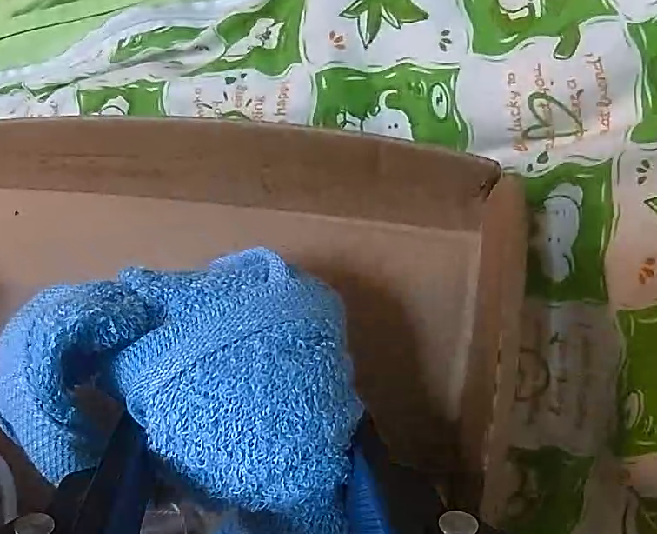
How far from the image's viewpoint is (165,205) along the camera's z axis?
0.574 feet

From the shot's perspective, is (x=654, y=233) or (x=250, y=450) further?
(x=654, y=233)

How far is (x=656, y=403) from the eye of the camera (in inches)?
4.81

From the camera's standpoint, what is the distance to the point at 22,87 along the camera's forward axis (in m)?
0.20

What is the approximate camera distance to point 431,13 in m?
0.14

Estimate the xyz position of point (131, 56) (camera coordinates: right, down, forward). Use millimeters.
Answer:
(-72, -81, 185)

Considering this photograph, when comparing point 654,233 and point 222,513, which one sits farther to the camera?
point 654,233

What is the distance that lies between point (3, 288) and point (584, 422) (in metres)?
0.19

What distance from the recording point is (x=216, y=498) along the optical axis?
9.8 cm

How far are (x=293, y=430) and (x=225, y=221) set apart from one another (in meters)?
0.09

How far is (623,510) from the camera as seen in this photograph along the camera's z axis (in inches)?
4.77

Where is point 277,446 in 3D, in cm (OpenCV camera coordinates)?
(-0.9, 3.4, 9.9)

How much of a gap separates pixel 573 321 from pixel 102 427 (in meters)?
0.12

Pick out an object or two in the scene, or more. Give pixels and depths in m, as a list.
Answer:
- blue towel [246, 389]: 0.102 m

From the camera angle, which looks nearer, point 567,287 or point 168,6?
point 567,287

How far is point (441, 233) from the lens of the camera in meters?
0.17

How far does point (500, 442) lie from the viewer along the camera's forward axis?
119 mm
